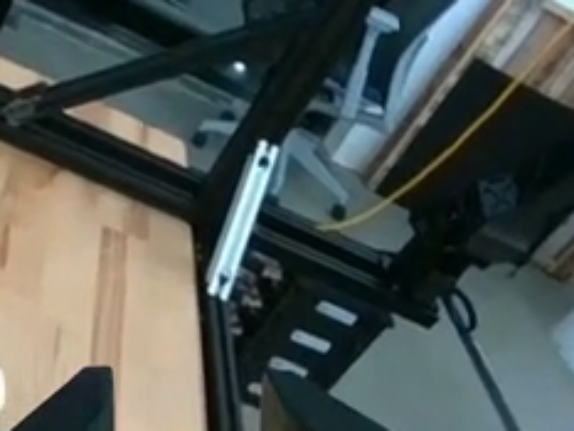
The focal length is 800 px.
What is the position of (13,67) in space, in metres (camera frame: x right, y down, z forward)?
(-0.292, -0.160, 0.825)

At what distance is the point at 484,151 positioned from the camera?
3561mm

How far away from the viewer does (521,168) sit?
0.81 m

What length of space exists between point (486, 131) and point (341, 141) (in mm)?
600

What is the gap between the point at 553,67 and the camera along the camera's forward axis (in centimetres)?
358.5

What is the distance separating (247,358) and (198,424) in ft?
1.01

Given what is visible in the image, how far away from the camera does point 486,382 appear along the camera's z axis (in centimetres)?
285.3

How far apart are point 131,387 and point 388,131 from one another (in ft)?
10.49

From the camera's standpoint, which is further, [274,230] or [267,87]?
[274,230]

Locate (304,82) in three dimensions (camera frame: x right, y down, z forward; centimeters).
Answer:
(1.1, -11.6, 73.1)

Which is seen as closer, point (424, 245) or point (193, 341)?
point (193, 341)

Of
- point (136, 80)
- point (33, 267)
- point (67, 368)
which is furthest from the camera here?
point (136, 80)

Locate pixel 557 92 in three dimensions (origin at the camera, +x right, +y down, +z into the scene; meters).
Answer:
(1.078, -0.499, 3.634)

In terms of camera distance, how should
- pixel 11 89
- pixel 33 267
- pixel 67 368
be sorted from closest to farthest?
pixel 67 368
pixel 33 267
pixel 11 89

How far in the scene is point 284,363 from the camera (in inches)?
34.70

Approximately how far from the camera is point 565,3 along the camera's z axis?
3343mm

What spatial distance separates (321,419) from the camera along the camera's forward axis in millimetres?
89

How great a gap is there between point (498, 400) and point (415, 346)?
32.2 centimetres

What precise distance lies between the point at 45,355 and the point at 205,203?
29.3 cm

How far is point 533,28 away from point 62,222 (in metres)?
3.15

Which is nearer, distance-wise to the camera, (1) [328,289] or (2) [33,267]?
(2) [33,267]

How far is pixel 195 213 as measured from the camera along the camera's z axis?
0.79 metres

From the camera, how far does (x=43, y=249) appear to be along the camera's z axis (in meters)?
0.62
